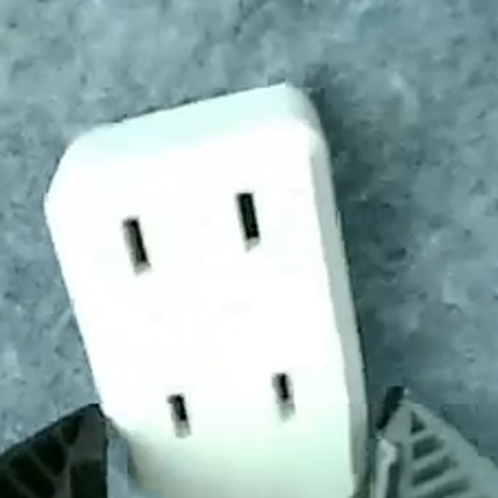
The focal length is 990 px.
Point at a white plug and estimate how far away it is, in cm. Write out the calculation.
Pixel: (194, 216)
Edges: (89, 356), (349, 294)
Size in pixels = √((349 − 89)² + (356 − 294)²) = 267 px
Physical size ≈ 3.1 cm
Depth = focal length × physical size ÷ size in pixels = 990 × 3.1 ÷ 267 = 11.5 cm
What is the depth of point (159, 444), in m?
0.119
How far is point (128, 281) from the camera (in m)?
0.111
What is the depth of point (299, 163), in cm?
10.3
